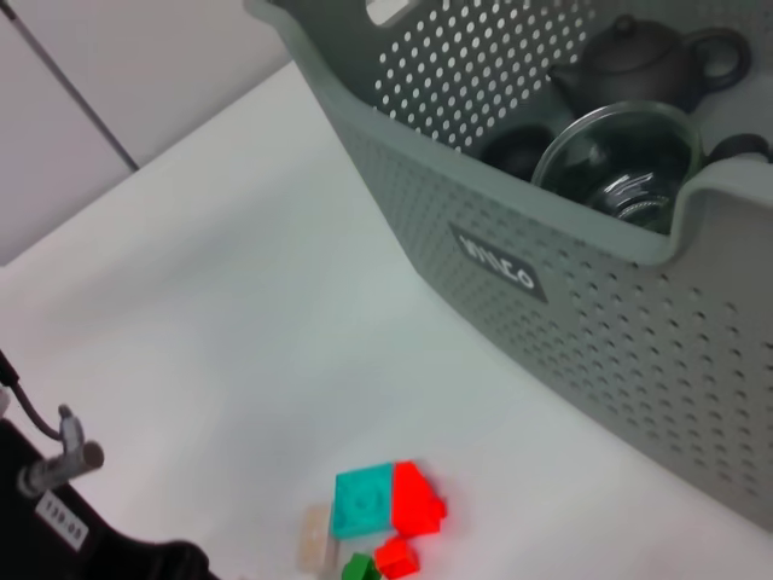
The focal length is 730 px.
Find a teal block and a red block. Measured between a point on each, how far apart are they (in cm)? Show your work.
Teal block: at (364, 489), depth ≈ 35.6 cm
Red block: at (417, 508), depth ≈ 33.3 cm
Difference in the image plane ≈ 2.5 cm
Depth difference = 35.6 - 33.3 = 2.3 cm
Straight-line distance = √(difference in the image plane² + depth difference²) = √(2.5² + 2.3²) = 3.4 cm
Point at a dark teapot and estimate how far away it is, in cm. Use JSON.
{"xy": [640, 59], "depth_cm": 42.8}
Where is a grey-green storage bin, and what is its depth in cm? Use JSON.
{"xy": [645, 326], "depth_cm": 23.0}
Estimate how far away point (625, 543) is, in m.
0.299
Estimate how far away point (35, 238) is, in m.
0.730
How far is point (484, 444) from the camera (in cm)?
35.6
